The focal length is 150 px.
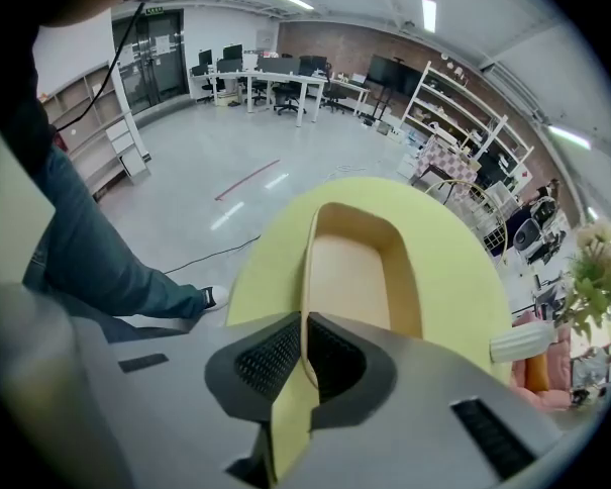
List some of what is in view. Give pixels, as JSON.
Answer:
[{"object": "shallow tan container", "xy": [357, 266]}, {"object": "round yellow-green table", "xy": [461, 281]}]

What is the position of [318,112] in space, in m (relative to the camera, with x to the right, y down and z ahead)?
(0.294, -2.980, 2.762)

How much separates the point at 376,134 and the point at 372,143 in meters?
0.74

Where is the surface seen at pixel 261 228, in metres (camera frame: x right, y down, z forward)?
(-0.327, -0.115, 1.088)

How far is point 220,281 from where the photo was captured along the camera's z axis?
0.86 meters

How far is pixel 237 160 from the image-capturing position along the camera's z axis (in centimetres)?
145.1

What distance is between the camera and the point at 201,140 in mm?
1591

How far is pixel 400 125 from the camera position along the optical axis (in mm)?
2898

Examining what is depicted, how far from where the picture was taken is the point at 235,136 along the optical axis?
170.9cm

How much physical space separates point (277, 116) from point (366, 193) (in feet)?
10.11

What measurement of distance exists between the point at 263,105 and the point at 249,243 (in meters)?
3.51

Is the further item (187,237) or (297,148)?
(297,148)

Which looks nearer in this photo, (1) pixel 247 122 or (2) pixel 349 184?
(2) pixel 349 184

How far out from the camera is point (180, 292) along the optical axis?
1.774 ft

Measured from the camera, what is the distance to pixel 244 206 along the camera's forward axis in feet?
3.82

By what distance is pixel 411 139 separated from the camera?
2657 millimetres

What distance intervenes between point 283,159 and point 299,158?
195 mm
